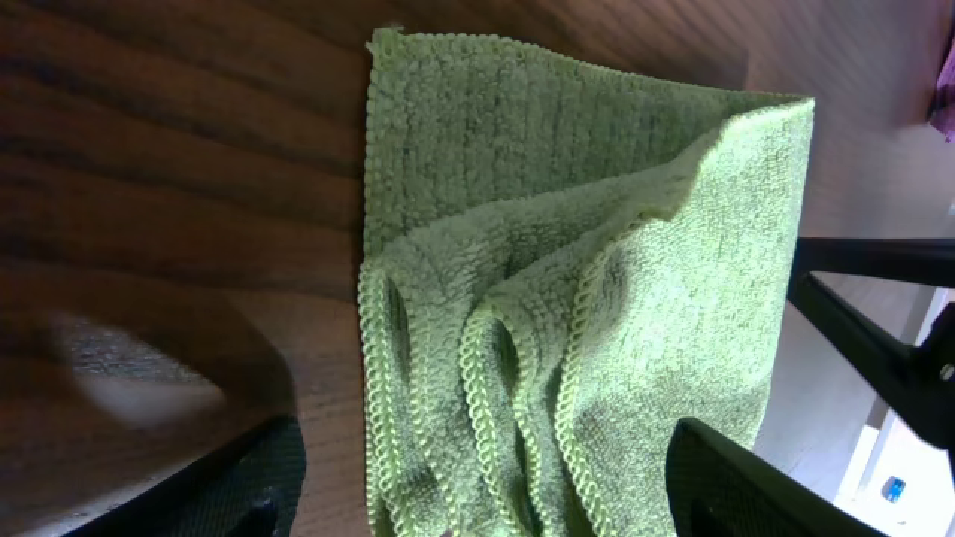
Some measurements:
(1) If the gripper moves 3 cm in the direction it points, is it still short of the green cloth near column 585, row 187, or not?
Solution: Yes
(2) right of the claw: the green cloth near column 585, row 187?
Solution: Yes
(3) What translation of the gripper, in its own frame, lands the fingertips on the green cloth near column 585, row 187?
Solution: Right 2.6 cm, up 3.8 cm and forward 4.3 cm
